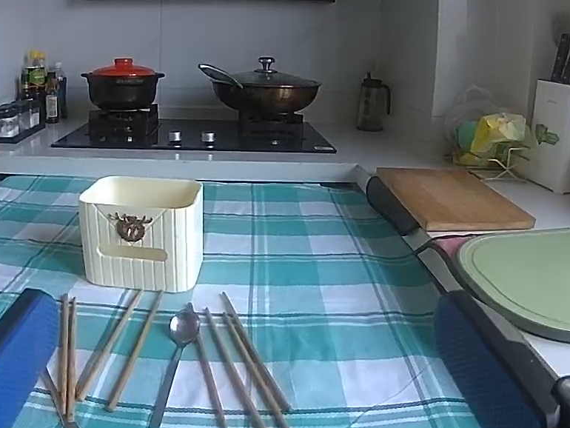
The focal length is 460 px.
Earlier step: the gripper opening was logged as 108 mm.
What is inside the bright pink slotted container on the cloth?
The container is cream, not pink; its contents aren't visible.

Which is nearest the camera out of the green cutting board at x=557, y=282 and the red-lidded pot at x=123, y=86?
I'd say the green cutting board.

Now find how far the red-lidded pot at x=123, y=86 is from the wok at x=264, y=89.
Estimated: 15.8 inches.

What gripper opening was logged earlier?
108 mm

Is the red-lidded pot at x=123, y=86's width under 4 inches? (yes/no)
No

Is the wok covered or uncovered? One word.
Covered

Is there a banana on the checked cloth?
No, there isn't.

